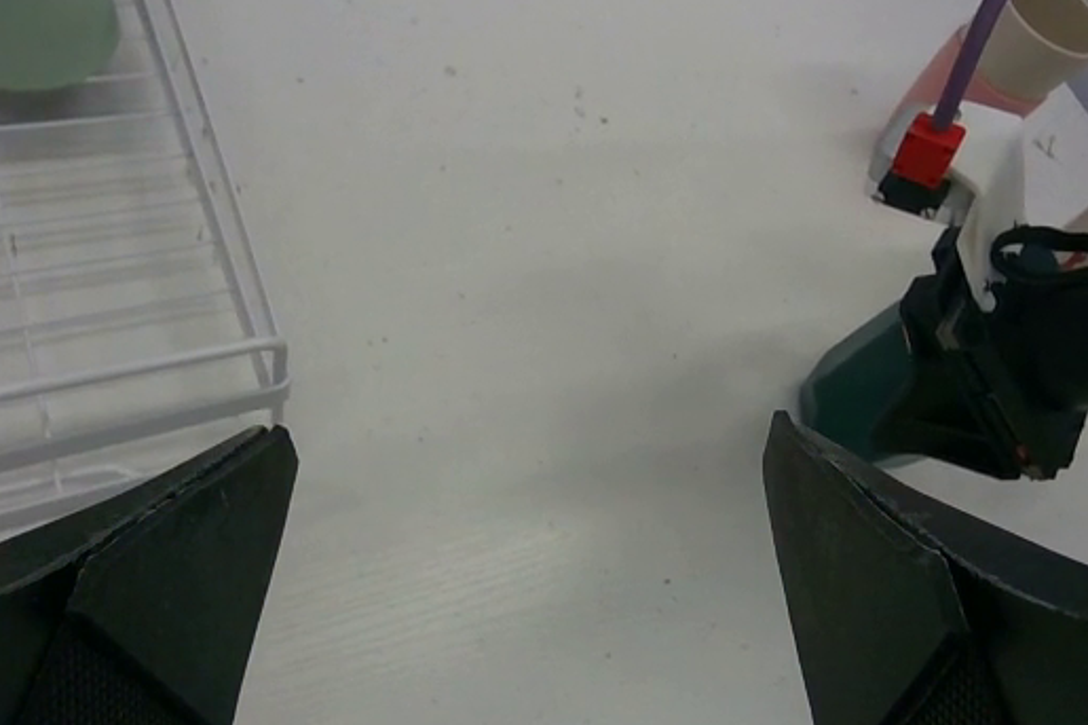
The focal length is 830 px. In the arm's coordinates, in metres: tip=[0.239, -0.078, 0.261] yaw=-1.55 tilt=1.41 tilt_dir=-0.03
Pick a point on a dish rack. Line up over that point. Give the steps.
Dish rack: at (74, 322)
Where the gripper would land: (361, 706)
Offset right in the image: about -0.154 m
Offset up in the image: about 0.160 m
Image right, in the arm's axes = (cos(yaw), sin(yaw)) = (cos(-1.55), sin(-1.55)) = (0.021, -1.000)
Image up, in the arm's axes = (-sin(yaw), cos(yaw)) = (1.000, 0.021)
Move = offset right * image right + offset up * image up = -0.154 * (0.021, -1.000) + 0.160 * (1.000, 0.021) = (0.157, 0.157) m
Target = tip + move = (0.239, -0.078) + (0.157, 0.157) = (0.396, 0.079) m
Distance to move = sqrt(0.157^2 + 0.157^2) = 0.222 m
Lined up already (within 0.02 m)? 0.222 >= 0.02, so no
